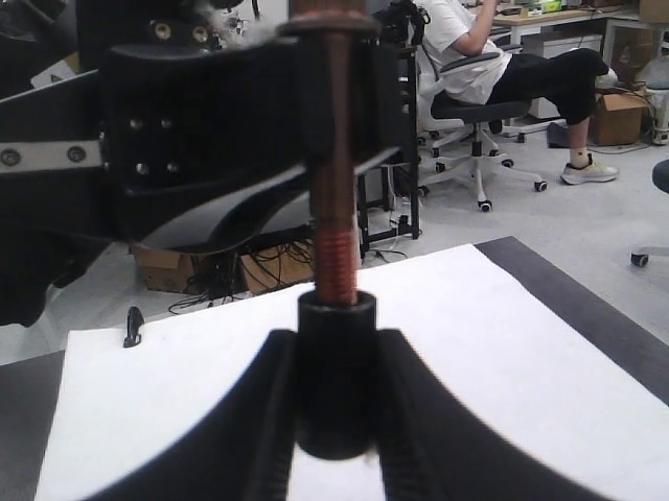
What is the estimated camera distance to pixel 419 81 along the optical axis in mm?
2363

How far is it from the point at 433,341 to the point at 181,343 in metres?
0.32

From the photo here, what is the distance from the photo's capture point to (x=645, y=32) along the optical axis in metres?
3.09

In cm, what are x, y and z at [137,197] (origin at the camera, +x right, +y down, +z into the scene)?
(-5.1, -0.8, 13.2)

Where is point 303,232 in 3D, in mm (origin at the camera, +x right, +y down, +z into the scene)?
(-129, 20, 2064)

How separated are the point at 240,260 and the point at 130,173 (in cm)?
185.9

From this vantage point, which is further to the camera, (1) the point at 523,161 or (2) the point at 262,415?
(1) the point at 523,161

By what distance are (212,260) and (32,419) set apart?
148.8 centimetres

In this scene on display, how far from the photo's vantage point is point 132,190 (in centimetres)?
13.4

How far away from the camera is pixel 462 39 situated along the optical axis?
2181 millimetres

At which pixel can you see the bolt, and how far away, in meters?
(335,224), 0.102 meters

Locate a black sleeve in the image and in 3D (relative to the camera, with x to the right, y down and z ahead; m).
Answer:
(335, 365), at (0.000, 0.028, 0.105)

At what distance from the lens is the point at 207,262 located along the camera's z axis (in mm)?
2058

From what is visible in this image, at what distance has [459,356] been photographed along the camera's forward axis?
0.59 m

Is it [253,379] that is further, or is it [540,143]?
[540,143]

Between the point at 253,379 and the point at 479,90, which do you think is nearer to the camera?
the point at 253,379

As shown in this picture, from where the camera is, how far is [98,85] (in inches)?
5.22

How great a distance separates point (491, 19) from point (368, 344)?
93.00 inches

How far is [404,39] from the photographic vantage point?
201.7cm
